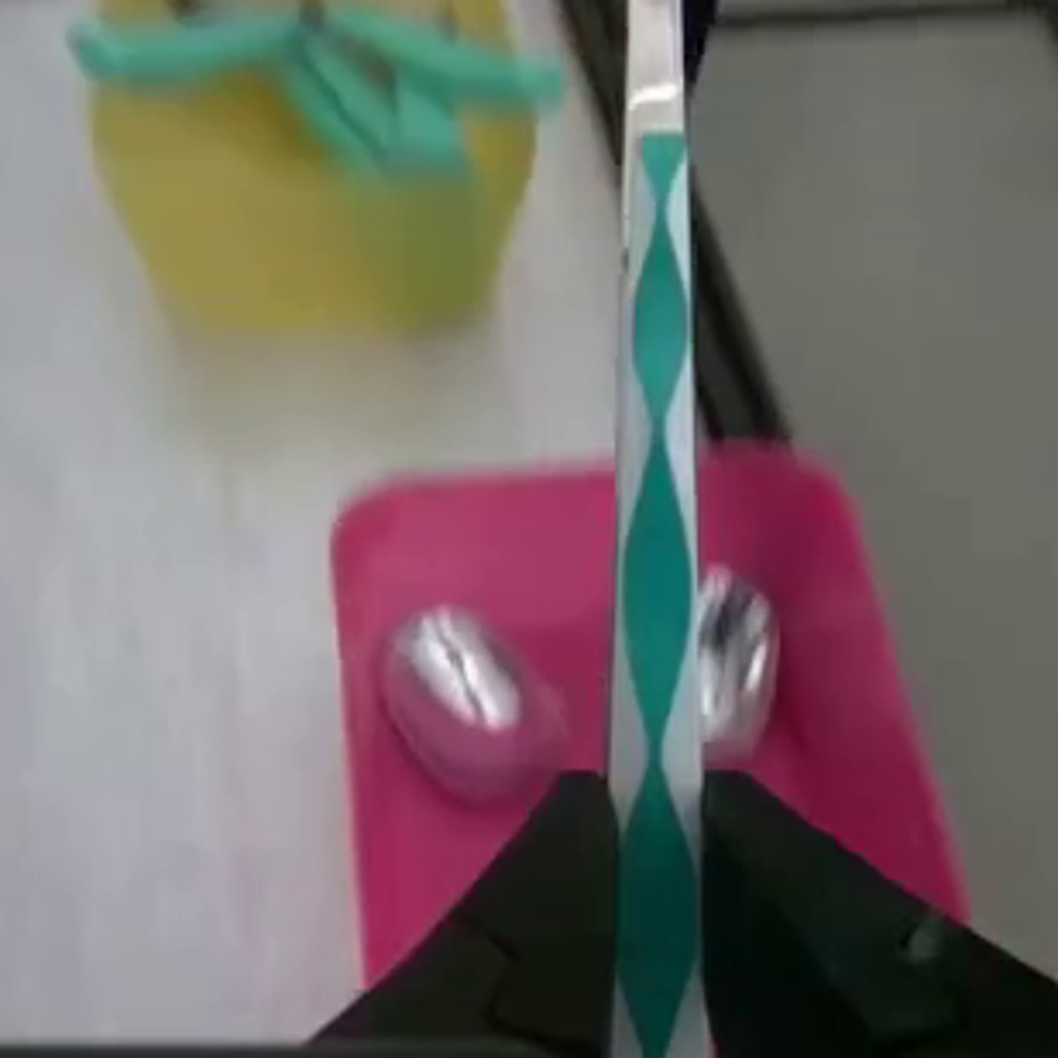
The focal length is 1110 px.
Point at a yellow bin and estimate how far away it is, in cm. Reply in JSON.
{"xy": [293, 242], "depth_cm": 32.8}
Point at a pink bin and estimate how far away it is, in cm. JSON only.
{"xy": [489, 544], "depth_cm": 28.1}
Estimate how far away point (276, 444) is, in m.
0.35
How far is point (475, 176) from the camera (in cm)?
31.4
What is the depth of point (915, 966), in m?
0.07
